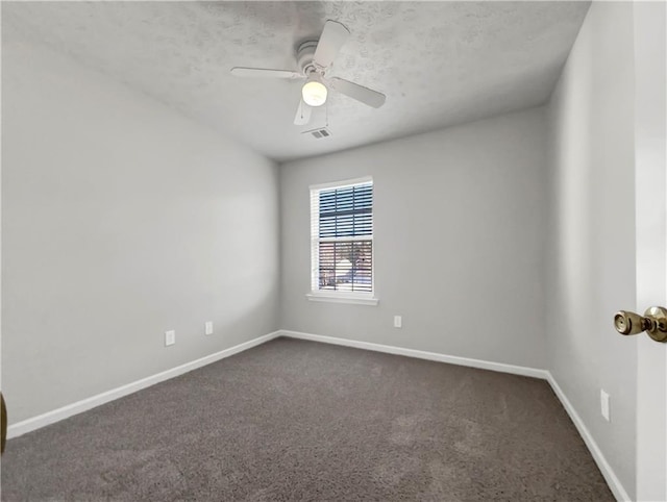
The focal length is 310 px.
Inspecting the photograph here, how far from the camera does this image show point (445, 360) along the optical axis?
126 inches

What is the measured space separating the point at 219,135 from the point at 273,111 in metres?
0.82

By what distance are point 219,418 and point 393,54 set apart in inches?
108

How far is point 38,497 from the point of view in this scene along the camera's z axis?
142 cm

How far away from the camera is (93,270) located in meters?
2.29

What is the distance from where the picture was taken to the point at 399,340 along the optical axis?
3461 millimetres

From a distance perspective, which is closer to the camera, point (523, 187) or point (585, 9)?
point (585, 9)

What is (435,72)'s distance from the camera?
231 cm

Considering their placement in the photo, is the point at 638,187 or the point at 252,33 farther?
the point at 252,33

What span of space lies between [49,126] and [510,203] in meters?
3.68

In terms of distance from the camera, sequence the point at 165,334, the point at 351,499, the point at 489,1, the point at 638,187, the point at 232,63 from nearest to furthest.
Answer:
the point at 638,187 < the point at 351,499 < the point at 489,1 < the point at 232,63 < the point at 165,334

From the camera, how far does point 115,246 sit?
2.42 m

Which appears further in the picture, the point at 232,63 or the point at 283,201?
the point at 283,201

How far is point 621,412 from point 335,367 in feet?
7.08

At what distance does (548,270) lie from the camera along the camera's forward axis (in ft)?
8.75

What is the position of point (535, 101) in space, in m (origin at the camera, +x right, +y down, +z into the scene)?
(1.77, -1.31, 2.72)

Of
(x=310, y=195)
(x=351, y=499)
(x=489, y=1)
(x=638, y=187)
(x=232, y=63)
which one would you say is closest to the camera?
(x=638, y=187)

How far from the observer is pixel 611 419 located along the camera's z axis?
1.50 m

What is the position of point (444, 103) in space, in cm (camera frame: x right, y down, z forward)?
(99, -131, 276)

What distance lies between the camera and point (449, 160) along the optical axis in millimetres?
3211

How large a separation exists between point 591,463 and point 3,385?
3367 millimetres

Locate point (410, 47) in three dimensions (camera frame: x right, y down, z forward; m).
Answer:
(0.50, -1.34, 2.04)

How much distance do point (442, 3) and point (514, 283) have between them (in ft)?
7.67
